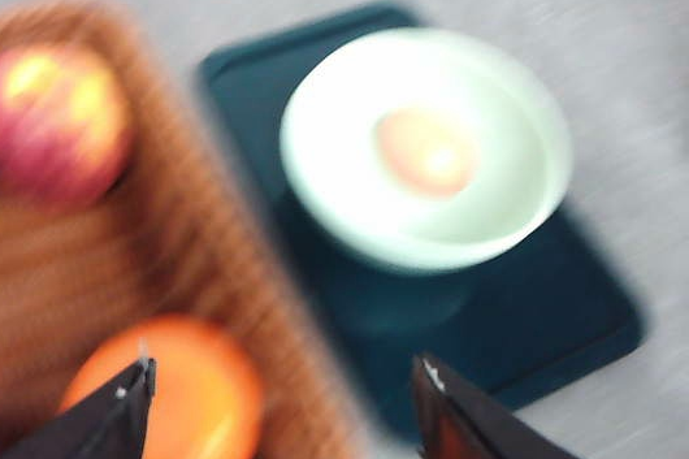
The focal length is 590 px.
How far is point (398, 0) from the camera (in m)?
0.419
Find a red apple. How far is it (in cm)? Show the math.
Position in the image: (43, 112)
Opposite edges: (44, 46), (44, 200)
Size in the image = 200 - 46 = 154 px
Physical size ≈ 7.4 cm
Depth = focal length * physical size / size in the image = 590 * 7.4 / 154 = 28.4 cm
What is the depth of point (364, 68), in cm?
33.9
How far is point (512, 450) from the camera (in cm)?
8.8
